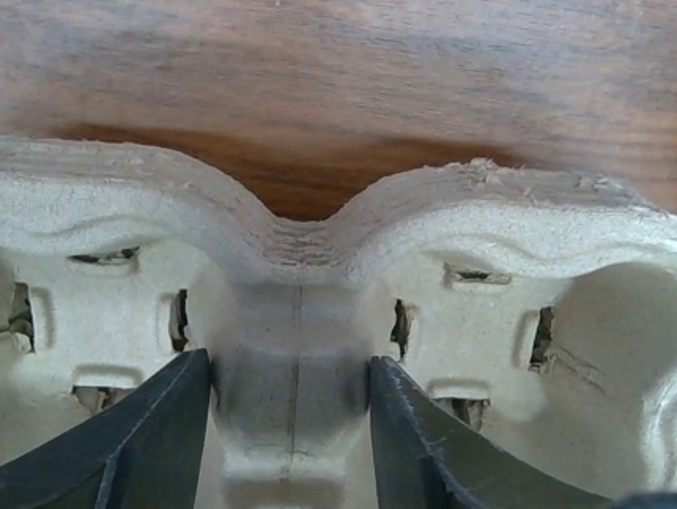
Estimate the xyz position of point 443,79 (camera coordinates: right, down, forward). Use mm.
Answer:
(32, -53, 188)

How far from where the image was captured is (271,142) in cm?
19.2

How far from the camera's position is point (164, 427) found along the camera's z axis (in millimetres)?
103

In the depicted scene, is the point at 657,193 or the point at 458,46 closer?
the point at 458,46

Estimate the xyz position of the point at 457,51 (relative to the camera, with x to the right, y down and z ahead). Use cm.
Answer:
(3.6, -6.1, 18.6)

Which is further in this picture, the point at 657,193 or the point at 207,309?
the point at 657,193

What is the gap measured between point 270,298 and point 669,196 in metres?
0.150

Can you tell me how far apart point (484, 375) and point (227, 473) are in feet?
0.275

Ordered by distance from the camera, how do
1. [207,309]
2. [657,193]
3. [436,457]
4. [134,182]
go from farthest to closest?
1. [657,193]
2. [207,309]
3. [134,182]
4. [436,457]

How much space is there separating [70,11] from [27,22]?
1.3cm

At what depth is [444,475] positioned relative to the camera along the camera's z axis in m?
0.077

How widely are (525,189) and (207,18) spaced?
0.103 m

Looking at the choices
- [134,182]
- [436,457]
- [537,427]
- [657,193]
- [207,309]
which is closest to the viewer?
[436,457]

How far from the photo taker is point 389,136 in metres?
0.194

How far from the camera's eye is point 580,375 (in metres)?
0.173

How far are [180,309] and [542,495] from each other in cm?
13.0

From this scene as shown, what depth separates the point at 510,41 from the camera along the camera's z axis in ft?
0.610

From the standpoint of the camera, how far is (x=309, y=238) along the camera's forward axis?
15.3cm

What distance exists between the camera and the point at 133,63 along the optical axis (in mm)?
179

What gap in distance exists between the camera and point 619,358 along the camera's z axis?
0.525 feet

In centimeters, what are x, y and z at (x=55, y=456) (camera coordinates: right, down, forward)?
(-3.9, 2.8, 8.3)

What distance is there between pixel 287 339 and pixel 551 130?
0.380ft

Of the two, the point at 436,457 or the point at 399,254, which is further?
the point at 399,254
